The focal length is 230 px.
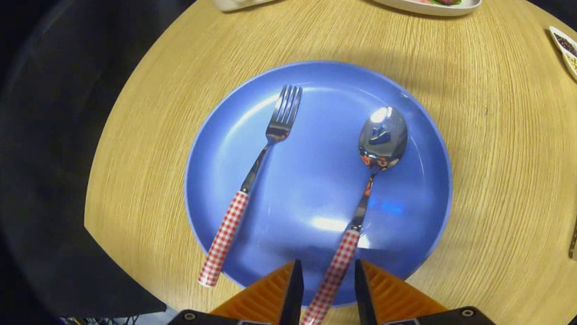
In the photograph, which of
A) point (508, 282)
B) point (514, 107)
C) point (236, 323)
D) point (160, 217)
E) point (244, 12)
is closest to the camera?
point (236, 323)

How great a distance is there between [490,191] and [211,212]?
9.87 inches

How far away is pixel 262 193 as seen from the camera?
7.93 inches

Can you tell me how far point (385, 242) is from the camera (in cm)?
15.7

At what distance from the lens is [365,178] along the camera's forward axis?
0.588ft

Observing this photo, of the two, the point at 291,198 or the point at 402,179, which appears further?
the point at 291,198

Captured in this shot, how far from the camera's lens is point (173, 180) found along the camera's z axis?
246 millimetres

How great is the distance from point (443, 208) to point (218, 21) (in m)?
0.401

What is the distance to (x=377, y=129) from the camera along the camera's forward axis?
17.6 cm

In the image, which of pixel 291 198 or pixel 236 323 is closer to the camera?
pixel 236 323

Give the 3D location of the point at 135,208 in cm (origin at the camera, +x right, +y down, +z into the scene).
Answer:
(-21.2, 6.7, 26.0)

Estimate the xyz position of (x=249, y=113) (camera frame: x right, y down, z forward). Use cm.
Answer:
(-3.8, -5.3, 21.7)

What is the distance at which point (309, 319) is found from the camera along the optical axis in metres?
0.127

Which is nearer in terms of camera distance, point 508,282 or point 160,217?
point 508,282

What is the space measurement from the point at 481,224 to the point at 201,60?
0.388 meters

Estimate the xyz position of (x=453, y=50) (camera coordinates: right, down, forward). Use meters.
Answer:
(0.170, -0.144, 0.177)

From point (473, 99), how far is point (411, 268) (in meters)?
0.184

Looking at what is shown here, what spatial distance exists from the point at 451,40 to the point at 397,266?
0.272 m

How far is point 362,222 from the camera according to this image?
16.5 centimetres

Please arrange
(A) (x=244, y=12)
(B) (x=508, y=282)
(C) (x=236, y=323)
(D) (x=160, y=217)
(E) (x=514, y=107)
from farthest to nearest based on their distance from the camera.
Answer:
(A) (x=244, y=12), (D) (x=160, y=217), (E) (x=514, y=107), (B) (x=508, y=282), (C) (x=236, y=323)

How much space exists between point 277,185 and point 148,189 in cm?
18.0

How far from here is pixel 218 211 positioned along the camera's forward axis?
0.203m

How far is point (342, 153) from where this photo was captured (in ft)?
0.621
